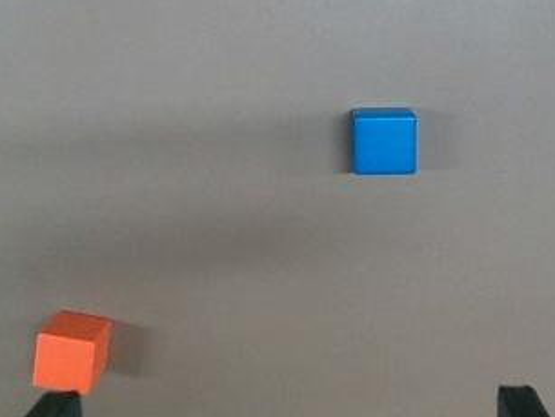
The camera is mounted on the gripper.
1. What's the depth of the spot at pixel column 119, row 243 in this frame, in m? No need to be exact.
about 0.65 meters
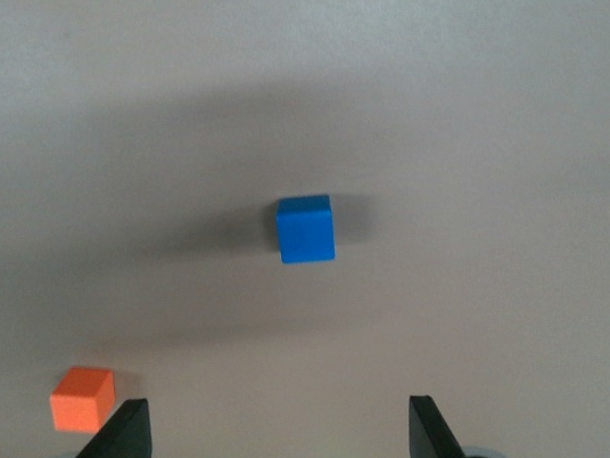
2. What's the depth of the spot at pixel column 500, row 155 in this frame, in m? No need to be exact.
about 0.41 meters
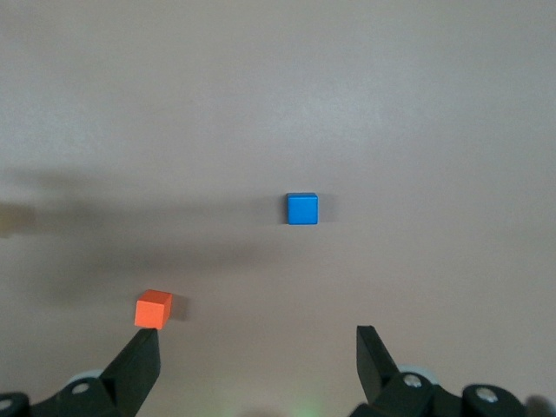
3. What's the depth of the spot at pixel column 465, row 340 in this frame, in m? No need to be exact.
about 0.66 meters
